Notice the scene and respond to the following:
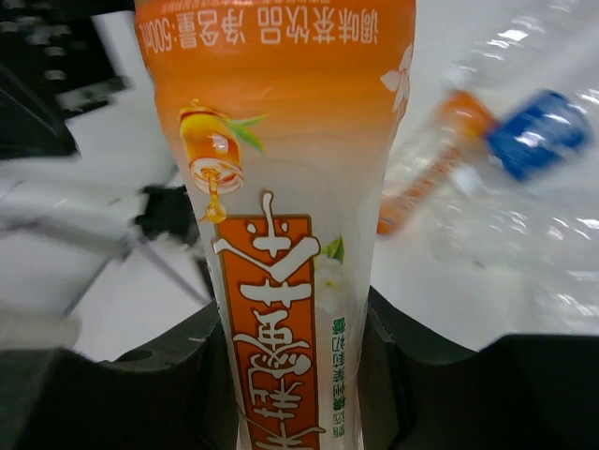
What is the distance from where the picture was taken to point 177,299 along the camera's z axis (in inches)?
26.32

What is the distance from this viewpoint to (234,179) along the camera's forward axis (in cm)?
6.7

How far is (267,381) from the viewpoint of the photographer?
3.26 inches

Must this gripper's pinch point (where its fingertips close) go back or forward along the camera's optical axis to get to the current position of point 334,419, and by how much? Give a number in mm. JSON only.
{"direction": "back", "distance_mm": 59}

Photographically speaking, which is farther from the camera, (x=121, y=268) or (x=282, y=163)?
(x=121, y=268)

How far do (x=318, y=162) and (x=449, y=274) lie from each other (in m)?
0.36

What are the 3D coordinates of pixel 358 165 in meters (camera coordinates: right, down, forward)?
(0.010, -0.012, 0.069)

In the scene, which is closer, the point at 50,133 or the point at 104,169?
the point at 50,133

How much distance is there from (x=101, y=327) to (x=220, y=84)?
90.6 cm

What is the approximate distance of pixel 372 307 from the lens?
0.10 meters

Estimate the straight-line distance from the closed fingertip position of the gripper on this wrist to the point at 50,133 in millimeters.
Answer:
131

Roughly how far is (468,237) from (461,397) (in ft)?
1.25

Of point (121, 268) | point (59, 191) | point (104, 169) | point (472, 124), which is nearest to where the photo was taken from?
point (472, 124)

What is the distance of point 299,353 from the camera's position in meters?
0.08

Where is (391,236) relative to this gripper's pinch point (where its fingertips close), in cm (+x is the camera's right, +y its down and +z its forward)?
(10.8, -1.2, 29.7)

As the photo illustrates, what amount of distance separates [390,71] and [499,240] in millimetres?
355

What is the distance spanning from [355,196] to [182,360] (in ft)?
0.15

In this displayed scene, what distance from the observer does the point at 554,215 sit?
346mm

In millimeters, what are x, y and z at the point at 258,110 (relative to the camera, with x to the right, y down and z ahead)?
(-8, -20, 61)

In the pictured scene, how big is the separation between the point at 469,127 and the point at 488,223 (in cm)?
10.1

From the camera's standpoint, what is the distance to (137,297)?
763 millimetres

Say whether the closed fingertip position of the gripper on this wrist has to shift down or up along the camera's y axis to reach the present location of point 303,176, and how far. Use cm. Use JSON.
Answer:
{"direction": "up", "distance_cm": 3.2}

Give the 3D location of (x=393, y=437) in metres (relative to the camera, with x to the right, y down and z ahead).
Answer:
(0.016, 0.037, 0.065)

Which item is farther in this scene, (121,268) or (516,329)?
(121,268)

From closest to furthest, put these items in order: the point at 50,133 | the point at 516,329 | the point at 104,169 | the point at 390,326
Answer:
the point at 390,326
the point at 50,133
the point at 516,329
the point at 104,169

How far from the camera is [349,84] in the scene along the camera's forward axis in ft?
0.20

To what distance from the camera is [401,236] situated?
0.44 metres
